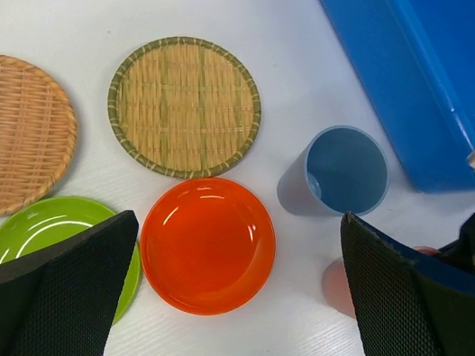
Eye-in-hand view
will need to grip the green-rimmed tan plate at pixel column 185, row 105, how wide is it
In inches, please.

6.9 in

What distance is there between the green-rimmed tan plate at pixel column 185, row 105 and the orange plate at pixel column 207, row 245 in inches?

6.6 in

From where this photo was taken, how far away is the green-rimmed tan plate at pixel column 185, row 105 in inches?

16.9 in

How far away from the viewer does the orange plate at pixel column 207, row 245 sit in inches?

15.8 in

